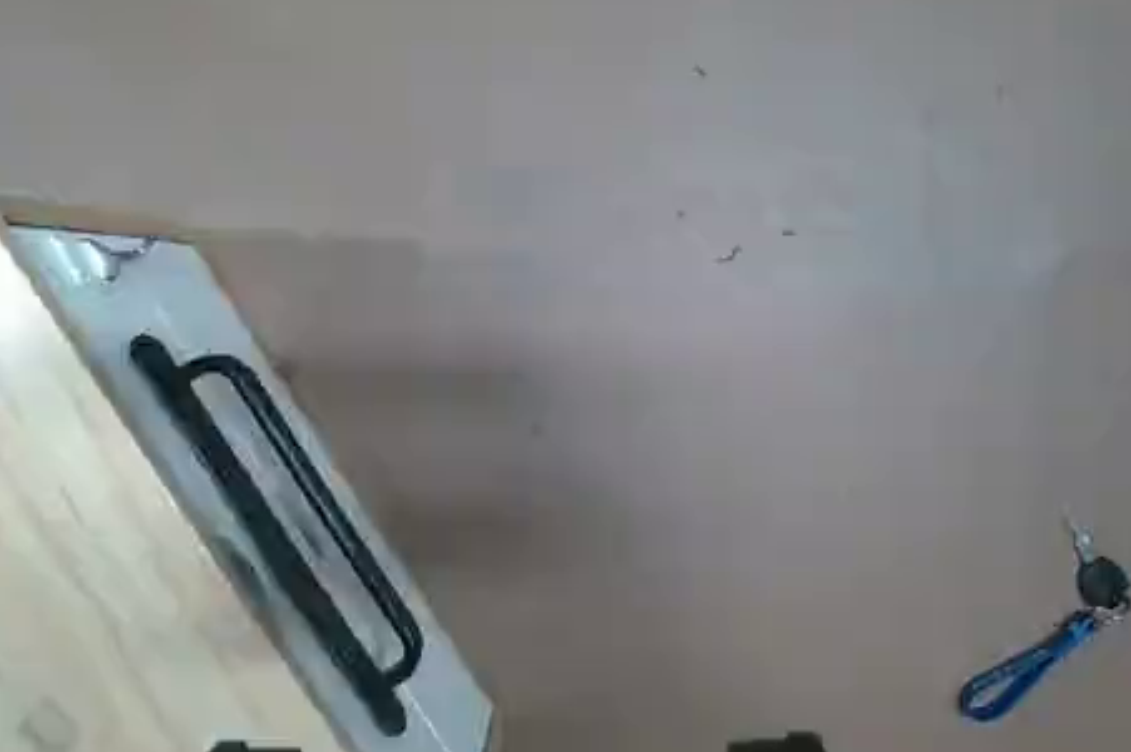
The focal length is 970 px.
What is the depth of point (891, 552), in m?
0.59
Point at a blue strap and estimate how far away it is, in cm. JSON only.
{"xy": [986, 698], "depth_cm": 60.2}
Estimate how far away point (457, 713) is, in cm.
53.2
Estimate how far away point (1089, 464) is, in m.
0.58
